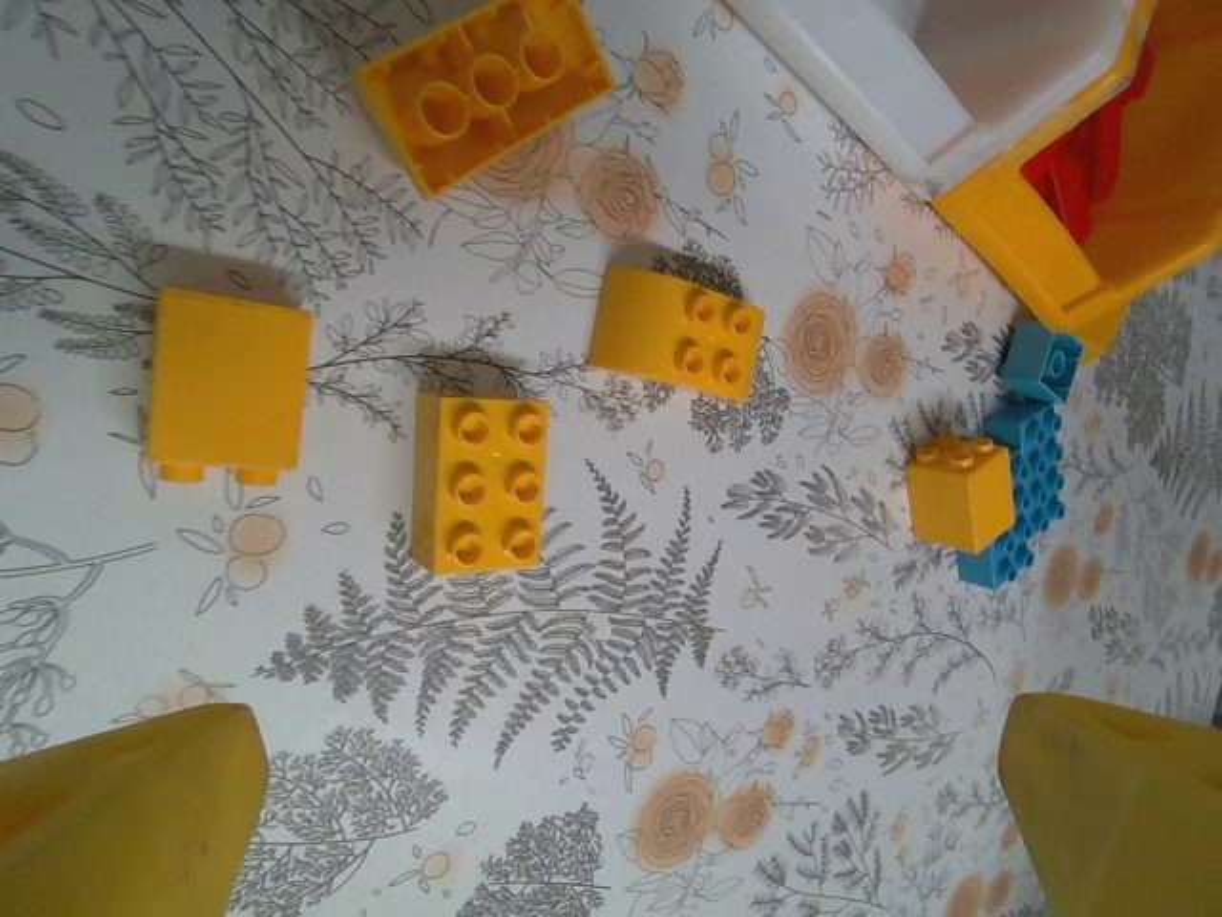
After flipping this image so left swaps with right, is the smooth-faced yellow brick at (226, 379) on the right or left? Right
If the smooth-faced yellow brick at (226, 379) swapped spots with whatever lies at the centre of the frame, would the centre item head right or left? Left
If a scanner read this picture from top to bottom, which of the four-stud yellow brick at (678, 331) or the six-stud yellow brick at (480, 484) would get scanned first? The four-stud yellow brick
Which side of the six-stud yellow brick at (480, 484), left or right in the camera view, faces away from the four-stud yellow brick at (678, 331)? Left
Once the image is turned upside down by a half-turn rotation, is the four-stud yellow brick at (678, 331) on the left or right of the six-stud yellow brick at (480, 484)? Left
